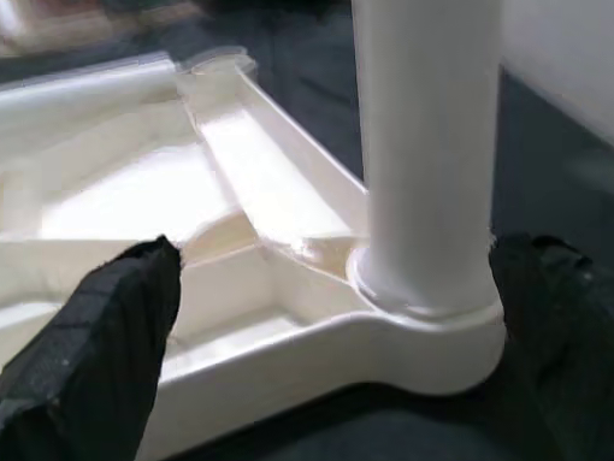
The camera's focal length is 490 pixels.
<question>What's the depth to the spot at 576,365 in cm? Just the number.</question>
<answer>7.7</answer>
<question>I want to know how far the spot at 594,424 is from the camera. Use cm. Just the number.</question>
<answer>7.3</answer>
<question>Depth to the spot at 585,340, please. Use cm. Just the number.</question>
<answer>7.4</answer>
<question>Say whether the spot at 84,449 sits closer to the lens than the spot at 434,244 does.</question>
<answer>Yes.</answer>
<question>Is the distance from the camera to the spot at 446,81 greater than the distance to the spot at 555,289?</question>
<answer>Yes.</answer>
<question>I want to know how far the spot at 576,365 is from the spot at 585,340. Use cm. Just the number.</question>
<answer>0.5</answer>
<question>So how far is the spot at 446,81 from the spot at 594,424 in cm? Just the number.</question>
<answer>9.1</answer>
